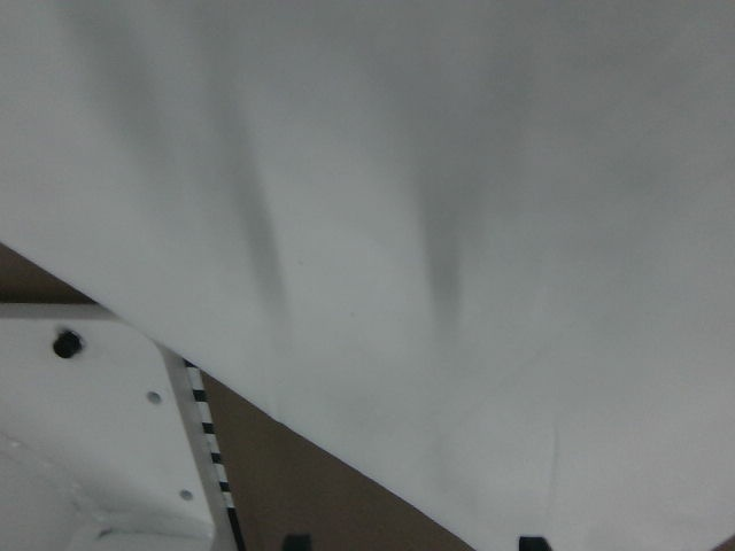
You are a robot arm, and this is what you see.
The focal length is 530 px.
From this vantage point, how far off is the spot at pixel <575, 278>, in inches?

7.7 in

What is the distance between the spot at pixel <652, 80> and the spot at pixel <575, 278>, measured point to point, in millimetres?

70 mm

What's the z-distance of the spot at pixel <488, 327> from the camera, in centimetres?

21.0 cm

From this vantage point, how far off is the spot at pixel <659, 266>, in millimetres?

190 mm

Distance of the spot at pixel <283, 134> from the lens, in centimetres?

18.6 cm

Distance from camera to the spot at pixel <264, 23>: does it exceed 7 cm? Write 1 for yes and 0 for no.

1

